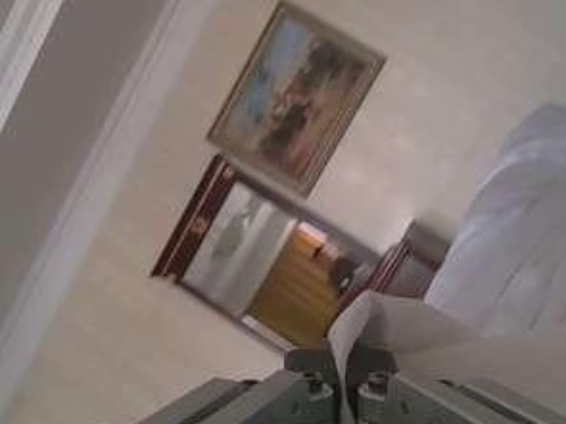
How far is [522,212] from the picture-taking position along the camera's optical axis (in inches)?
52.79

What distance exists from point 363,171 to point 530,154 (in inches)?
85.24

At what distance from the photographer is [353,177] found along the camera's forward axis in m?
3.696

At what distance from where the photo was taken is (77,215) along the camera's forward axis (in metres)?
4.042

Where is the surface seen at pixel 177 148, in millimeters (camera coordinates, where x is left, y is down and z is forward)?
(541, -330, 3885)

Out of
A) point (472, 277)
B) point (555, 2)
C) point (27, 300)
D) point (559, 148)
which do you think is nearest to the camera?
point (472, 277)

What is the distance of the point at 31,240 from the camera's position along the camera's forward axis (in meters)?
3.891

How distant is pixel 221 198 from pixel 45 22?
4.229 feet

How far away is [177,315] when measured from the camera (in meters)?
4.008

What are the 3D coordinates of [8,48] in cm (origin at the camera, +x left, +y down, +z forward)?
(107.1, -64.0, 293.4)

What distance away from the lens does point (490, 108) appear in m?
3.499

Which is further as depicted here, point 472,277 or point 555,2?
point 555,2

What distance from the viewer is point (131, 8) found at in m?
3.446

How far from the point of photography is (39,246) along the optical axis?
157.86 inches

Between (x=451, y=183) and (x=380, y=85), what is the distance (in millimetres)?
581

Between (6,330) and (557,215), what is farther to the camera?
(6,330)

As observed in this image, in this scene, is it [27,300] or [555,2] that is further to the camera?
[27,300]

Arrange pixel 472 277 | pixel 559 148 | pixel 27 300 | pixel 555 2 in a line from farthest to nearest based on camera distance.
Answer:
pixel 27 300, pixel 555 2, pixel 559 148, pixel 472 277

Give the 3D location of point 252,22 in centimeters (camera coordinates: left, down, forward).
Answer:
(15.0, -94.5, 370.6)

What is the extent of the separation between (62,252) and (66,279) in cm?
15.2

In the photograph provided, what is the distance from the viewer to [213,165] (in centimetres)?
380.0

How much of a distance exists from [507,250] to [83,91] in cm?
267.0

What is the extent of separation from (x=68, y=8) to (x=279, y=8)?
3.600ft
